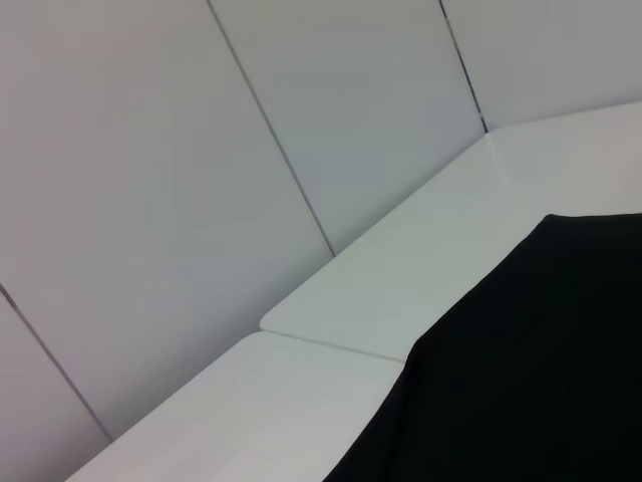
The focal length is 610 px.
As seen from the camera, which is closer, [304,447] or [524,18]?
[304,447]

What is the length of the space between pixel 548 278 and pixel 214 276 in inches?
17.28

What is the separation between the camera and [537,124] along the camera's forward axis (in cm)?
101.0

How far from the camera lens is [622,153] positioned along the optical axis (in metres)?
0.77

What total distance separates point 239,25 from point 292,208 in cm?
25.8

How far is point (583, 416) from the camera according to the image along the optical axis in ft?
1.36

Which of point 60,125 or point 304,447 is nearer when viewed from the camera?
point 304,447

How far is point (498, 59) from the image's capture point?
1.00 m

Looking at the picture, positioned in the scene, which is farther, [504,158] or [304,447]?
[504,158]

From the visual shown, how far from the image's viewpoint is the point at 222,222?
32.61 inches

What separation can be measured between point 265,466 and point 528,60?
74.9 centimetres

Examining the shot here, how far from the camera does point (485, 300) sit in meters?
0.60

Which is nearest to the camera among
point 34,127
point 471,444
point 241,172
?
point 471,444

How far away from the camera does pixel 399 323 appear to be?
638mm

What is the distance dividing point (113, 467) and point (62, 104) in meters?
0.41

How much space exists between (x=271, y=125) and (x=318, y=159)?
0.09 metres

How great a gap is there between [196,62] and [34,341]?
1.296 feet

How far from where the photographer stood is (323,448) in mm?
514

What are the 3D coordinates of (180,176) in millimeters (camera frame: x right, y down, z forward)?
(-191, -86, 791)

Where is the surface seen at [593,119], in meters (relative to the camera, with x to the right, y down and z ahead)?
(0.394, -0.182, 0.909)

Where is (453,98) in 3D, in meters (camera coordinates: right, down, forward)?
(0.217, -0.247, 1.049)

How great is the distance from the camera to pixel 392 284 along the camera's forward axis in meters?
0.73

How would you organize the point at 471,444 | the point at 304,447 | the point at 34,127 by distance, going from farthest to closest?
the point at 34,127
the point at 304,447
the point at 471,444
